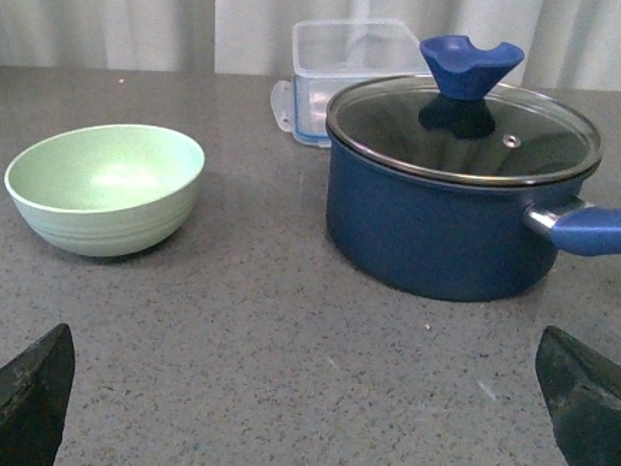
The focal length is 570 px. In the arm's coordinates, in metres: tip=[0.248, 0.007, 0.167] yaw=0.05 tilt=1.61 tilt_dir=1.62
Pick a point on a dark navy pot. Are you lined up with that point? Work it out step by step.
Dark navy pot: pixel (459, 200)
Where the gripper would land if it went straight down: below the image
Gap right in the image: about 0.104 m
Gap up in the image: about 0.196 m
Image right, in the arm's axes = (cos(yaw), sin(yaw)) = (cos(0.05), sin(0.05)) = (0.999, 0.050)
Image up, in the arm's axes = (-sin(yaw), cos(yaw)) = (-0.050, 0.999)
Move = gap right * image right + gap up * image up = 0.104 * (0.999, 0.050) + 0.196 * (-0.050, 0.999) = (0.094, 0.201) m
Target = tip + move = (0.248, 0.007) + (0.094, 0.201) = (0.342, 0.208) m
Length of the move = sqrt(0.094^2 + 0.201^2) = 0.222 m
Lined up (within 0.02 m)? 0.222 >= 0.02, so no
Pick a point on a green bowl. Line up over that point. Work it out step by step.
Green bowl: pixel (108, 187)
Where the gripper would land if it went straight down: below the image
Gap right in the image: about -0.122 m
Gap up in the image: about 0.323 m
Image right, in the arm's axes = (cos(yaw), sin(yaw)) = (cos(0.05), sin(0.05)) = (0.999, 0.050)
Image up, in the arm's axes = (-sin(yaw), cos(yaw)) = (-0.050, 0.999)
Move = gap right * image right + gap up * image up = -0.122 * (0.999, 0.050) + 0.323 * (-0.050, 0.999) = (-0.138, 0.317) m
Target = tip + move = (0.248, 0.007) + (-0.138, 0.317) = (0.110, 0.324) m
Length of the move = sqrt((-0.138)^2 + 0.317^2) = 0.346 m
Already lined up (within 0.02 m)? 0.346 >= 0.02, so no
